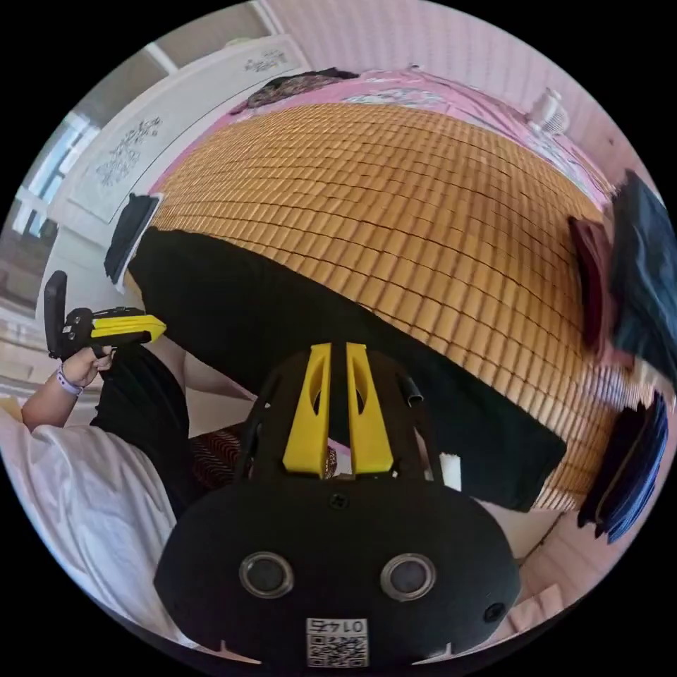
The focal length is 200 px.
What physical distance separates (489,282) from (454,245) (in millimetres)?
63

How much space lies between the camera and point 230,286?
248 mm

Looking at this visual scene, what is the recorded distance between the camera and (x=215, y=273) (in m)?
0.257

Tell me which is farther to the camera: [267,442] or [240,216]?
[240,216]

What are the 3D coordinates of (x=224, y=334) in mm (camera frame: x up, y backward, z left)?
(15, -241, 156)

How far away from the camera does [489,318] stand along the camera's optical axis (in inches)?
7.38

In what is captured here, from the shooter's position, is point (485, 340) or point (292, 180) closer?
point (485, 340)

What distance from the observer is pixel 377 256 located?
22.5cm

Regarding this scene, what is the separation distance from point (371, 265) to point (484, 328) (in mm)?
150

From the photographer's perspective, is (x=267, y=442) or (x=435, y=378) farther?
(x=435, y=378)

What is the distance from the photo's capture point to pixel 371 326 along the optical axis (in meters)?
0.211

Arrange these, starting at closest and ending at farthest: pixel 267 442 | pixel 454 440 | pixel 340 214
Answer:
pixel 267 442, pixel 454 440, pixel 340 214

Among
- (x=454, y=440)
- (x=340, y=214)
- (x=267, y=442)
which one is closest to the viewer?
(x=267, y=442)

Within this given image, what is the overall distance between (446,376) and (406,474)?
0.162 metres

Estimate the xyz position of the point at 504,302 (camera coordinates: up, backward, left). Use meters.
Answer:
(0.052, -0.186, -0.199)

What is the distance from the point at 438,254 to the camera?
209mm

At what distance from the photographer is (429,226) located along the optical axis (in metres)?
0.217

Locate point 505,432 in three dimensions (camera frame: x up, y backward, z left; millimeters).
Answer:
(-100, -166, -191)

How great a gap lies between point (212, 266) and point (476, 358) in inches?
15.11

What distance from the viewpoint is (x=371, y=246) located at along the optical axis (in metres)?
0.228

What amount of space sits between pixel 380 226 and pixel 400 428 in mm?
250

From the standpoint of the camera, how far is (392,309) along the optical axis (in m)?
0.211
